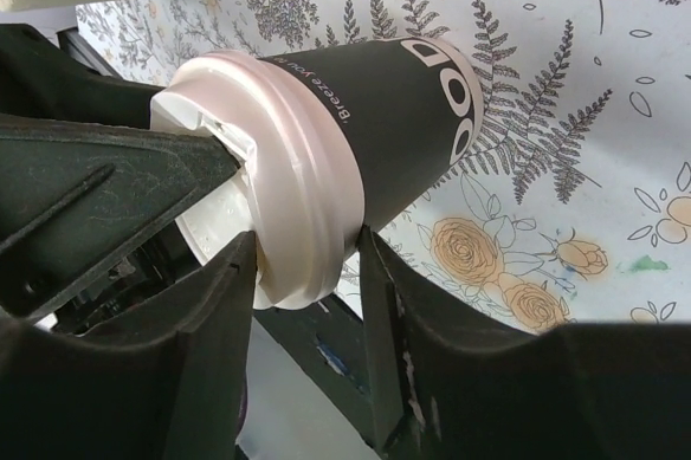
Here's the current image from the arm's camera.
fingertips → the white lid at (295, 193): 2.3 cm
